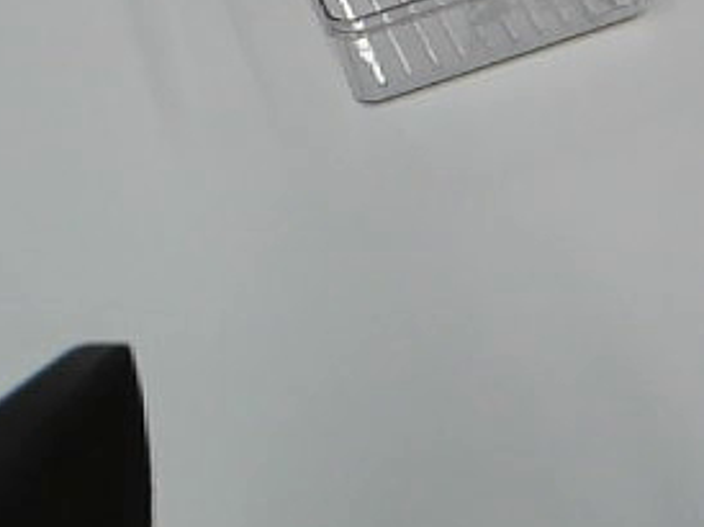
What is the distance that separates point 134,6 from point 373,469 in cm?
22.8

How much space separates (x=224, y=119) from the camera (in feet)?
1.575

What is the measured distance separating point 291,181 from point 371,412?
97mm

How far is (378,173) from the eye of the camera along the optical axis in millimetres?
457

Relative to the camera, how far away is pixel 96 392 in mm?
112

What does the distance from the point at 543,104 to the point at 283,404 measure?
5.78 inches

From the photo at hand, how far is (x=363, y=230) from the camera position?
0.443 m

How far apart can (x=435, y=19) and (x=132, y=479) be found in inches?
13.64

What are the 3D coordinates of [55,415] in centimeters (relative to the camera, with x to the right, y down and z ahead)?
(-2.3, 1.1, 10.7)

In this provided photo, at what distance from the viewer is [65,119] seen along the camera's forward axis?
49.0 centimetres

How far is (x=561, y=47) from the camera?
48.0 cm

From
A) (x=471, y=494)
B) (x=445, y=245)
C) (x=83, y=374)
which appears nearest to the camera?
(x=83, y=374)

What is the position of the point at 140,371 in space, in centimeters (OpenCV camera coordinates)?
(-6.6, 3.3, 42.5)

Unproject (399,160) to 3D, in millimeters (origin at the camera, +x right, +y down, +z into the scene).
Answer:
(17, -37, 458)

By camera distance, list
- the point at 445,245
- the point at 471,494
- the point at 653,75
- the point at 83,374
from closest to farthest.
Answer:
the point at 83,374, the point at 471,494, the point at 445,245, the point at 653,75

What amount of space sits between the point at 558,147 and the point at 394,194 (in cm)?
6.2

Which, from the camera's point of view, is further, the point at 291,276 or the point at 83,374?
the point at 291,276

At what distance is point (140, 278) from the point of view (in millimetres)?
445

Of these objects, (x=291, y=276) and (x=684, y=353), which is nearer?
(x=684, y=353)

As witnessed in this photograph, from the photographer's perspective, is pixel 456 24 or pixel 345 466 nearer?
pixel 345 466

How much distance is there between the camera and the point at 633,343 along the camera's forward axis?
40.4 cm

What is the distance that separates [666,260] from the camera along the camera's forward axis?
41.9cm

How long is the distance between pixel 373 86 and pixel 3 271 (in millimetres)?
141
